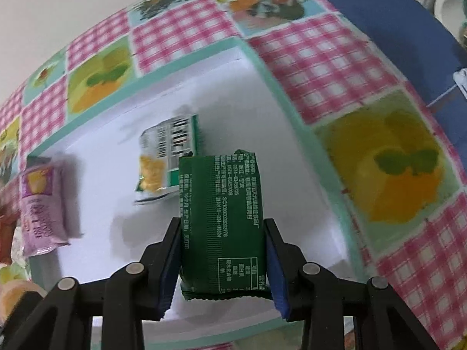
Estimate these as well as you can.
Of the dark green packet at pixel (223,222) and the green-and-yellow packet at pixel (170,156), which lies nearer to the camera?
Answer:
the dark green packet
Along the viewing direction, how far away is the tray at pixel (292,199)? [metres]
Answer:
roughly 0.166 metres
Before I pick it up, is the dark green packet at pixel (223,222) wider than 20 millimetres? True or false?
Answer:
true
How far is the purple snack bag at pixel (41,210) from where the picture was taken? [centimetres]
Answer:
roughly 18.3 centimetres
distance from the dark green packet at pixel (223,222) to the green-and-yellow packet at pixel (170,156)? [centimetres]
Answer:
roughly 8.4 centimetres
